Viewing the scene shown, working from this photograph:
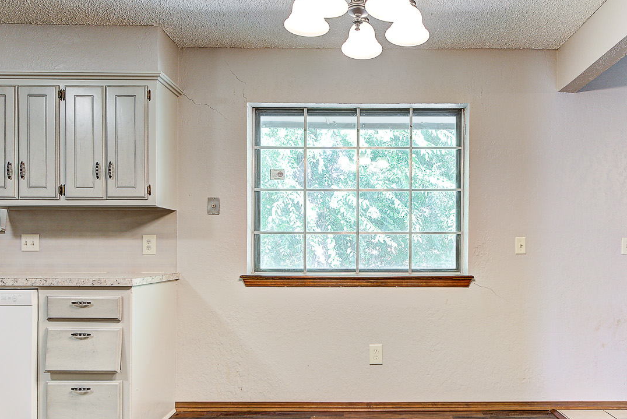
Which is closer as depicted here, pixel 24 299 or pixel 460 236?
pixel 24 299

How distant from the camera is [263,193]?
149 inches

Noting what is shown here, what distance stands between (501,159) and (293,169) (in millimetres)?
1334

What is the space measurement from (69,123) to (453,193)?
2.33m

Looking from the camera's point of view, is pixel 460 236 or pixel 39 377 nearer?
pixel 39 377

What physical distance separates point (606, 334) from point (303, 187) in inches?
84.4

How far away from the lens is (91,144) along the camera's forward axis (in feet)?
11.0

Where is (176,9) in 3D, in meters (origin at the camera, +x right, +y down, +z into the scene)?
(-0.71, -1.05, 3.16)

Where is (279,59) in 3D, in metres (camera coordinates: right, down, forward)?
(-0.20, -0.94, 3.71)

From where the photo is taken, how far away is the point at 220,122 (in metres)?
3.72

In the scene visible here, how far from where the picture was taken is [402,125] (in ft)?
12.2

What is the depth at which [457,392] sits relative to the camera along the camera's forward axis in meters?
3.45

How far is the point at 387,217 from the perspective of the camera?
3669 mm

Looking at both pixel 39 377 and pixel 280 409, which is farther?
pixel 280 409

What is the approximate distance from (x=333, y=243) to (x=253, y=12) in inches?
57.0

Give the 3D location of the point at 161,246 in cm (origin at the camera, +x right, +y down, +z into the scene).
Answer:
(-94, 24, 365)

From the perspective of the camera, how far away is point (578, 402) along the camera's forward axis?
3380 millimetres

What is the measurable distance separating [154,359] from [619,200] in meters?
2.99

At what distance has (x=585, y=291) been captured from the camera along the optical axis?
3441mm

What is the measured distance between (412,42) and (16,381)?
2516 mm

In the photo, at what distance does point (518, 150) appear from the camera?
3550 millimetres
